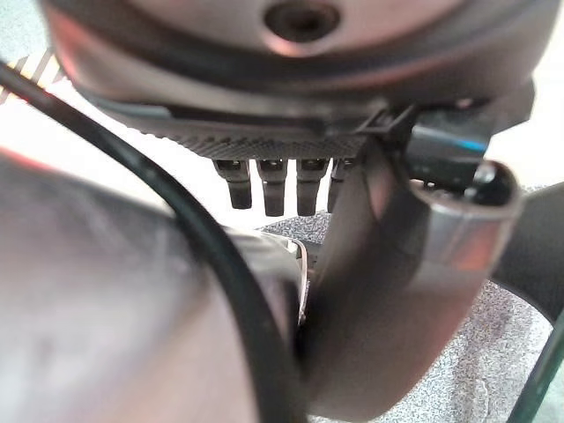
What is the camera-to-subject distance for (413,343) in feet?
0.26

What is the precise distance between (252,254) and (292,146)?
4.3 cm

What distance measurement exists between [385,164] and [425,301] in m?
0.04

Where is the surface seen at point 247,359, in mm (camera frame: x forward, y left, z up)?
(76, 13, -38)

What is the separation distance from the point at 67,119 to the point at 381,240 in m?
0.09

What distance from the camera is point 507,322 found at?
49.8 cm

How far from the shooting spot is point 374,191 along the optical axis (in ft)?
0.21

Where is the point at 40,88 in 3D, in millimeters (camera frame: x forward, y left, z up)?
(76, 73, 39)

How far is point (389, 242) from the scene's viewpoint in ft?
0.21

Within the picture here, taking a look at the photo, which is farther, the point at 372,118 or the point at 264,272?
the point at 264,272

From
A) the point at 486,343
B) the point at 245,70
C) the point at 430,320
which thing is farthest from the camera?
the point at 486,343

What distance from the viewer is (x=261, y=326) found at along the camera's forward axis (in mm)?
81

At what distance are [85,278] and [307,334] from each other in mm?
69

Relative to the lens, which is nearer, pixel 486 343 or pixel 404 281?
pixel 404 281

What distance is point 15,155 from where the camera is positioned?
0.07 meters

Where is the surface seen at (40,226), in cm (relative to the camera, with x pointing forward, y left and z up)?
(6.0, 5.8, -0.1)

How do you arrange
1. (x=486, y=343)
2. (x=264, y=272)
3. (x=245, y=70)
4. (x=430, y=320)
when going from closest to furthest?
(x=245, y=70)
(x=430, y=320)
(x=264, y=272)
(x=486, y=343)

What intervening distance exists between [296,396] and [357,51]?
0.10 meters

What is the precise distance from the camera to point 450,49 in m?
0.05

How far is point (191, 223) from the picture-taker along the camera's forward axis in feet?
0.24

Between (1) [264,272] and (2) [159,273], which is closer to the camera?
(2) [159,273]

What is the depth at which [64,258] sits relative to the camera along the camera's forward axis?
0.06 meters

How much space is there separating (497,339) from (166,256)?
2.066ft
